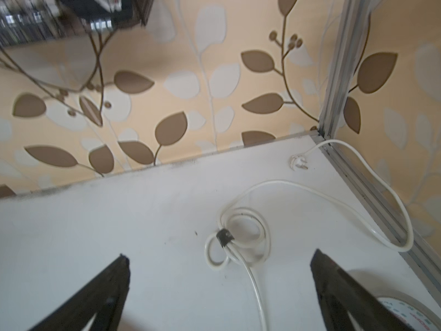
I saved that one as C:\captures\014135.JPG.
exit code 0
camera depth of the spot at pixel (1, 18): 20 centimetres
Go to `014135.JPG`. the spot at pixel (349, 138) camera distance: 45 centimetres
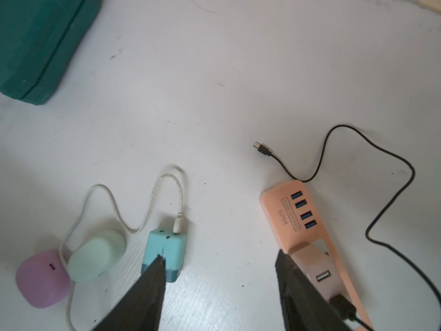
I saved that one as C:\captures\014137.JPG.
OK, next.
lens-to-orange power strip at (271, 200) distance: 20 centimetres
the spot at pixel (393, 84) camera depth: 25 centimetres
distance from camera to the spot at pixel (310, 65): 26 centimetres
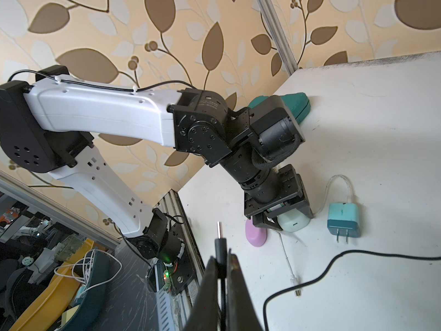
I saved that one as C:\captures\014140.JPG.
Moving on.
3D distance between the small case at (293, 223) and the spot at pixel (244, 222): 13 centimetres
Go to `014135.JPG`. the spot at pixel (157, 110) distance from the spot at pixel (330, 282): 46 centimetres
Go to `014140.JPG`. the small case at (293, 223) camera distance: 34 centimetres
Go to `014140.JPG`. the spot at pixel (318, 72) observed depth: 66 centimetres
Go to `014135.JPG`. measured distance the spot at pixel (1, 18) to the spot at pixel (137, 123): 27 centimetres
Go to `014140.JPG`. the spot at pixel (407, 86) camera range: 40 centimetres
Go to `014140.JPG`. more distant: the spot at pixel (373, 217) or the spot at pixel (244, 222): the spot at pixel (244, 222)
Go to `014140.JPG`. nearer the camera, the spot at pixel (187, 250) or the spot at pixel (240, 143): the spot at pixel (240, 143)
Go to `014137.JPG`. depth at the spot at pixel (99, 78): 27 centimetres
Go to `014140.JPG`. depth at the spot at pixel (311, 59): 72 centimetres
